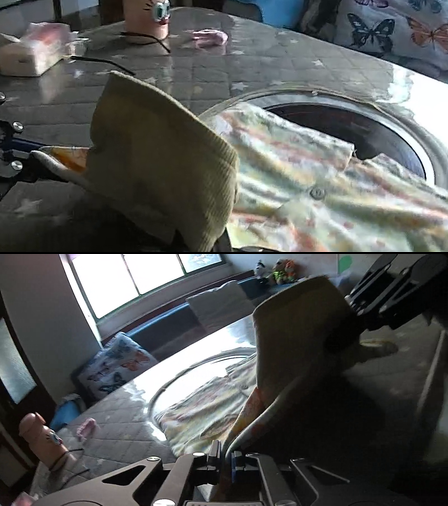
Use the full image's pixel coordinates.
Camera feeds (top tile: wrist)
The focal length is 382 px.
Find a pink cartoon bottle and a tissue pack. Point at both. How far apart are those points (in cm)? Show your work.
Pink cartoon bottle: pixel (145, 0), depth ≈ 65.5 cm
Tissue pack: pixel (35, 48), depth ≈ 56.8 cm
Difference in the image plane ≈ 19.9 cm
Depth difference = 65.5 − 56.8 = 8.7 cm
Straight-line distance = √(difference in the image plane² + depth difference²) = √(19.9² + 8.7²) = 21.7 cm
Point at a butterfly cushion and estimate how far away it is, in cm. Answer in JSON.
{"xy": [400, 18], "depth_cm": 146.0}
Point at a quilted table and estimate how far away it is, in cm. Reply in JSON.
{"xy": [251, 61], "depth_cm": 62.0}
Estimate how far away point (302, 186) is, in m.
0.342
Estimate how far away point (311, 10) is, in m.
1.748
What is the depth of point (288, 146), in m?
0.393
